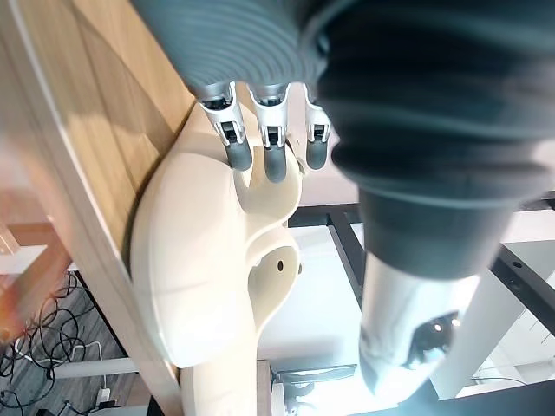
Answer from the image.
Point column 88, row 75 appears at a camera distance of 0.063 m.
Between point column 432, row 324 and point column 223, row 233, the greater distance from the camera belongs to point column 223, row 233.
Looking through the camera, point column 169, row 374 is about 0.101 m away.
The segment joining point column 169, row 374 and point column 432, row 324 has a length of 0.095 m.
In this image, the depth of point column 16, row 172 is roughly 0.077 m.
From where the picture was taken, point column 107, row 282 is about 0.077 m away.
